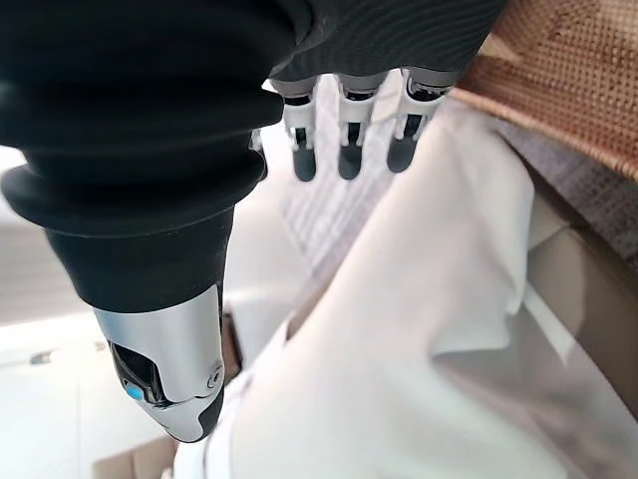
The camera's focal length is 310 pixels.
Looking at this photo, would you say the spot at (386,200) is nearer to the camera than the spot at (411,22)? (Y/N)
Answer: N.
How far away from the viewer does the spot at (505,81) sit?
Answer: Approximately 43.8cm.
Tell me how far it is between the spot at (527,284) and the spot at (386,200).
Answer: Approximately 20.0cm.
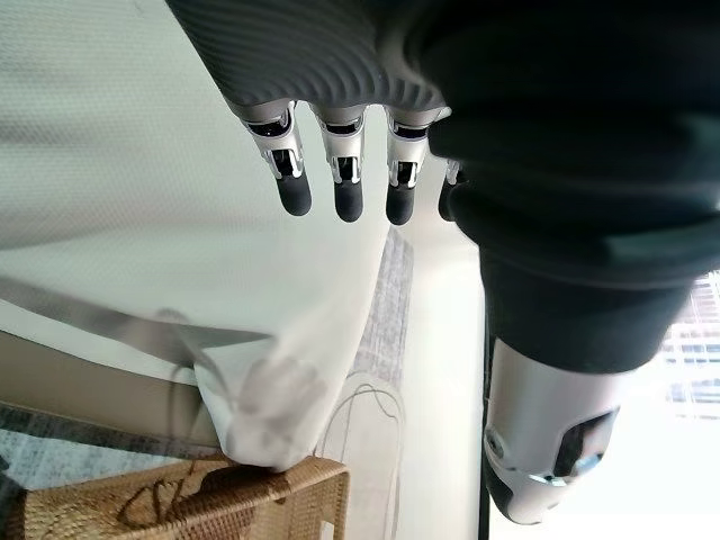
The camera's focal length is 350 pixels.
Looking at this photo, would you say the spot at (424,486) is nearer to the camera than the spot at (95,342)? (Y/N)
Answer: N.
How far away from the viewer does the spot at (426,351) sit?
Answer: Approximately 146.6cm.
Tell me how far it is between the spot at (426,351) and the spot at (424,486).
Answer: Approximately 50.5cm.
